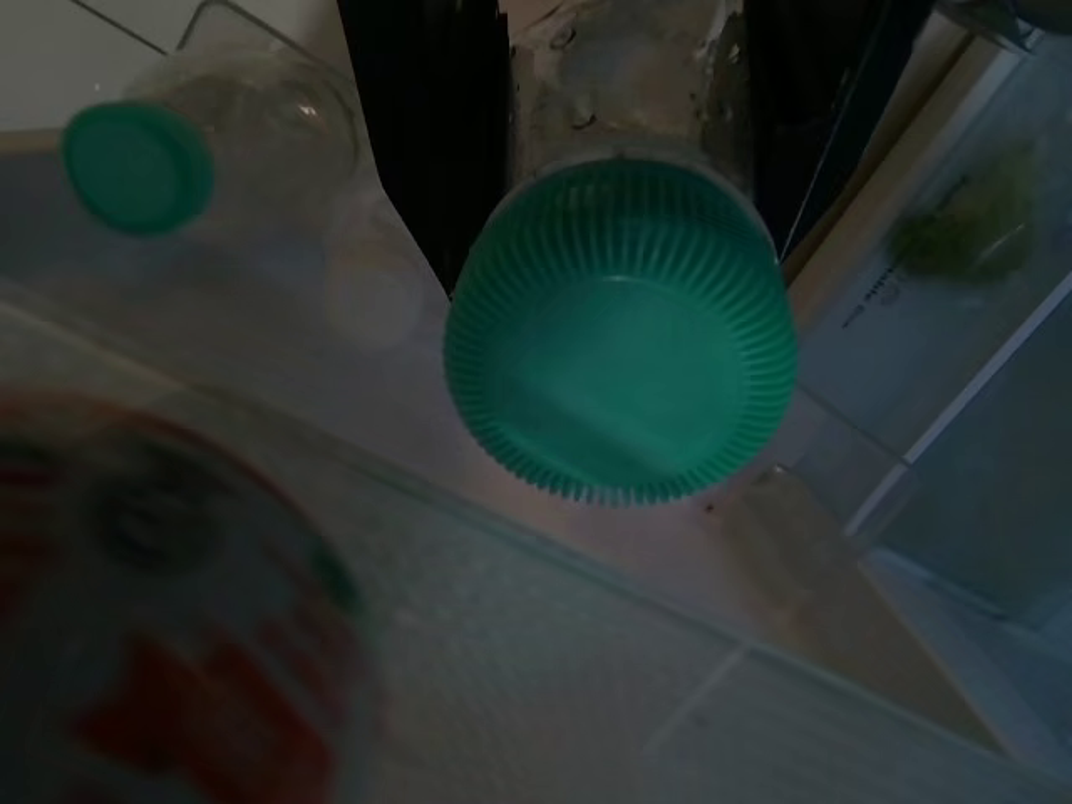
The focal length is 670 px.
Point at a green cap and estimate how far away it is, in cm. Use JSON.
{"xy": [620, 359], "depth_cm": 6.3}
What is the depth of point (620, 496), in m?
0.073
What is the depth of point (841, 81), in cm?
6.5
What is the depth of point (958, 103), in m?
0.328
